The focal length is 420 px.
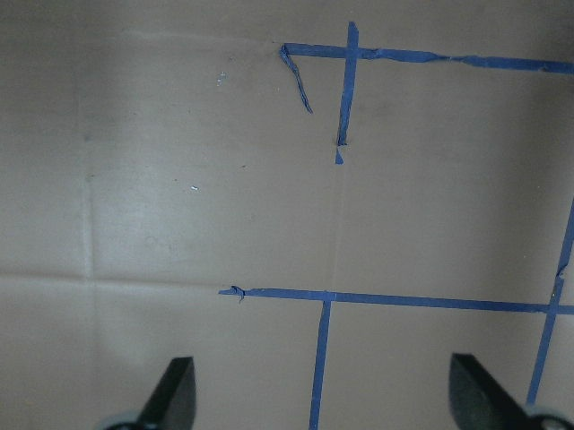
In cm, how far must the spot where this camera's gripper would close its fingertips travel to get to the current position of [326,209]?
26.7

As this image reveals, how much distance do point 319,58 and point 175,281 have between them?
10.43 inches

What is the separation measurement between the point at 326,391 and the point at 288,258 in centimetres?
16.3

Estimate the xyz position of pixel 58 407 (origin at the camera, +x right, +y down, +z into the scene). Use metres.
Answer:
(-0.262, 0.219, 0.472)

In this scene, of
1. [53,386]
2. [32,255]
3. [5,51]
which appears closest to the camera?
[5,51]

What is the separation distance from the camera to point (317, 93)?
39.2 centimetres

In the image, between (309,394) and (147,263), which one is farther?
(309,394)

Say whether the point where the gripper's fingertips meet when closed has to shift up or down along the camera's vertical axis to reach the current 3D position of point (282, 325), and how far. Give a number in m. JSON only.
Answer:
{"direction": "down", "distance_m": 0.061}

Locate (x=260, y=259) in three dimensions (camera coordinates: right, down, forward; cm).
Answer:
(-2.9, 4.6, 43.1)

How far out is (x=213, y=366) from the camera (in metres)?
0.460

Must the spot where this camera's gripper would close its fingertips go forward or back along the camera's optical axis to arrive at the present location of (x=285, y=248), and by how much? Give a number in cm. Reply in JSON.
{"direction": "forward", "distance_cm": 26.8}

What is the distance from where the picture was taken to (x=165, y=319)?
44.6 cm

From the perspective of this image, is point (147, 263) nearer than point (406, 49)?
No

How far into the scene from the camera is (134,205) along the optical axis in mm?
417

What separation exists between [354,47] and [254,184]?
0.520 feet

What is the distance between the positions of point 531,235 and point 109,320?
45.0 centimetres

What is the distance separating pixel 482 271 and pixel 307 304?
186 mm

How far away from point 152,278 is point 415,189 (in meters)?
0.284

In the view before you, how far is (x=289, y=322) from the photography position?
1.468 ft

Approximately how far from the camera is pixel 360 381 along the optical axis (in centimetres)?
46.5

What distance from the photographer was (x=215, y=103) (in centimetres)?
39.4

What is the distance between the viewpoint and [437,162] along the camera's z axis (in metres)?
0.408

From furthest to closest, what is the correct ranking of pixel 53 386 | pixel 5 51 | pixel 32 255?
pixel 53 386, pixel 32 255, pixel 5 51

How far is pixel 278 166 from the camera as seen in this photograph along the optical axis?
1.339ft

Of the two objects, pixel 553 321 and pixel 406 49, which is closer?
pixel 406 49

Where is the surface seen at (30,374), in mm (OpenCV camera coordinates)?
(-288, 178, 462)

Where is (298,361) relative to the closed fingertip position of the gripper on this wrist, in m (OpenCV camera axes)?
(-0.002, 0.104, 0.299)
